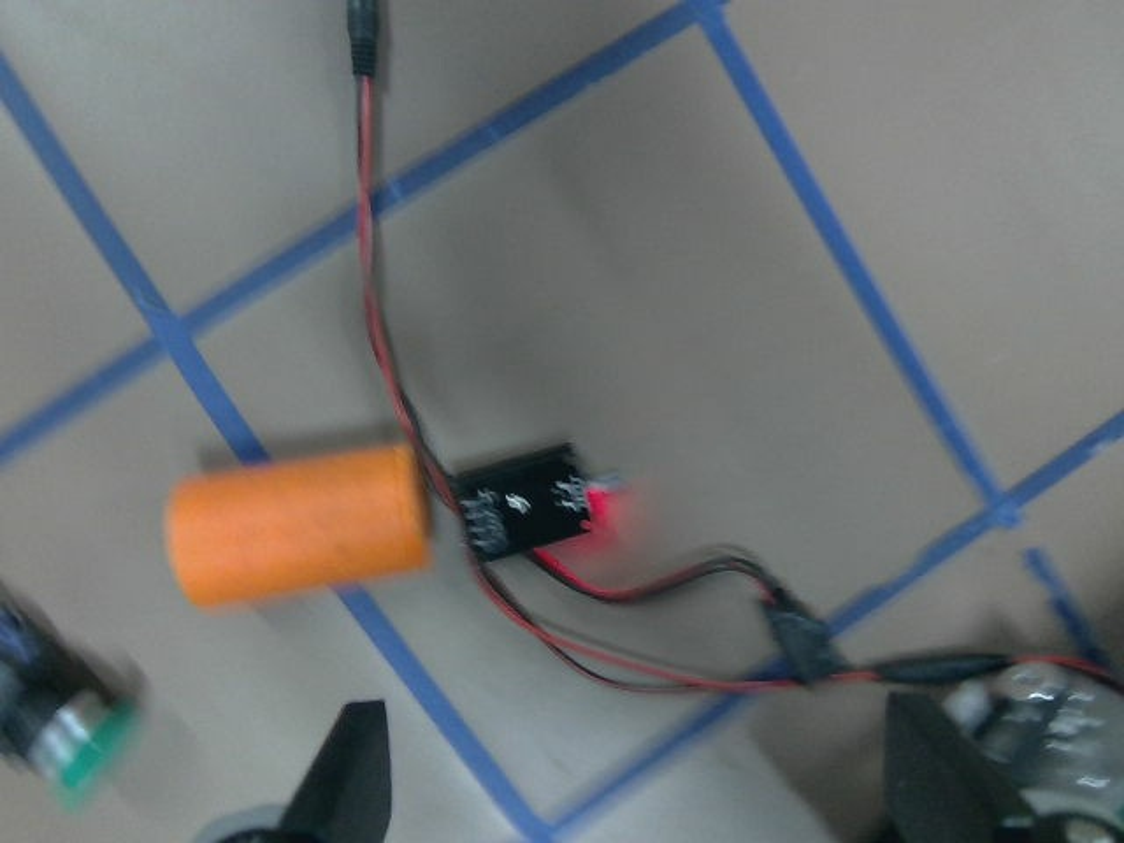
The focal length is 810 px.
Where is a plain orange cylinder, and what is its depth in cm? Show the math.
Location: (264, 531)
Edges: (285, 462), (307, 586)
Size in the image = √((307 - 285)² + (586 - 462)²) = 126 px
Real size ≈ 4.4 cm
Depth = focal length · real size / size in the image = 810 · 4.4 / 126 = 28.3 cm
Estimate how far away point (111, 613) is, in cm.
31.2
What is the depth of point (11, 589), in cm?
30.8
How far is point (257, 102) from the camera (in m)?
0.305
